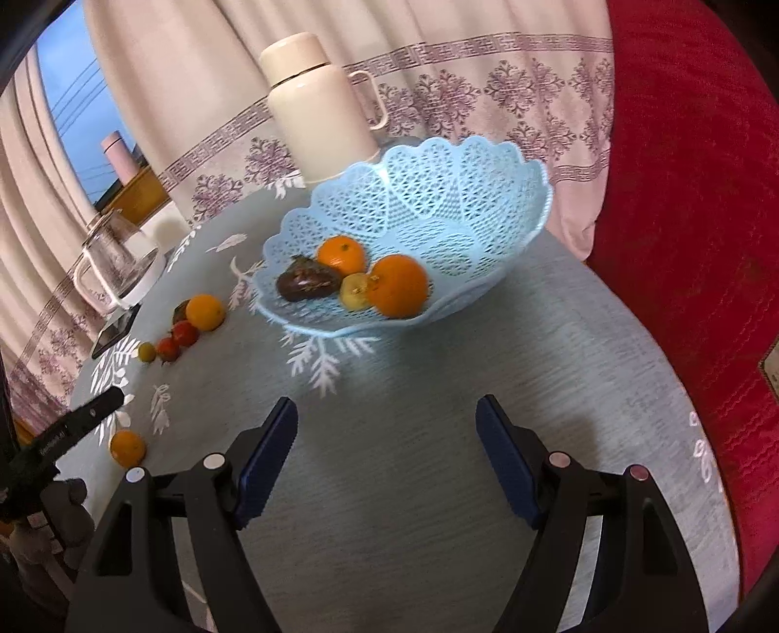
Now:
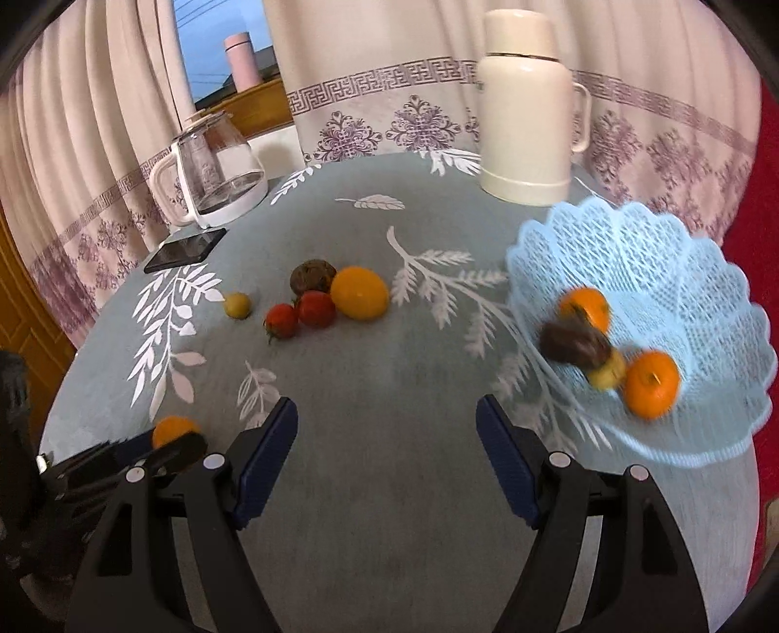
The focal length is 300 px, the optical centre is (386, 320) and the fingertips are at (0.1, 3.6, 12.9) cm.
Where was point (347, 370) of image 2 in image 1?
[205, 365]
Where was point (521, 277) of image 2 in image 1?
[286, 255]
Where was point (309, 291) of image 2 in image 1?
[177, 323]
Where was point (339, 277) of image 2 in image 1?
[189, 306]
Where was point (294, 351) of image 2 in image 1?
[177, 366]
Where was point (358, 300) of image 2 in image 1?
[202, 316]
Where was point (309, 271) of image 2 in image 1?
[179, 310]
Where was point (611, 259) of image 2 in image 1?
[386, 204]
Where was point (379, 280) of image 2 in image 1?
[214, 298]
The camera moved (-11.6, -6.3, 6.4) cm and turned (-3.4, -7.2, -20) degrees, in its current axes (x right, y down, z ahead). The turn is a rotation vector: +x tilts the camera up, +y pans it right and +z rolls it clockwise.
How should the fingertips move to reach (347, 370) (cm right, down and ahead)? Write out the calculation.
In image 1: (205, 365)
Lens distortion: too large to triangulate
Depth by eye ≈ 19.7 cm
Right of the camera = (x − centre x) × depth / focal length = (347 − 386) × 19.7 / 300 = -2.6 cm
Down from the camera = (y − centre y) × depth / focal length = (370 − 320) × 19.7 / 300 = 3.3 cm
From the fingertips = (right, down, depth) − fingertips = (-2.6, 3.3, 19.7) − (0.1, 3.6, 12.9) = (-2.7, -0.3, 6.8) cm
Would closing now pinch that exact spot? no
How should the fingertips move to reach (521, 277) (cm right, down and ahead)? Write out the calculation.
In image 1: (286, 255)
Lens distortion: too large to triangulate
Depth by eye ≈ 17.1 cm
Right of the camera ≈ 8.3 cm
Down from the camera ≈ -2.7 cm
From the fingertips = (right, down, depth) − fingertips = (8.3, -2.7, 17.1) − (0.1, 3.6, 12.9) = (8.2, -6.3, 4.2) cm
Would closing now pinch that exact spot? no
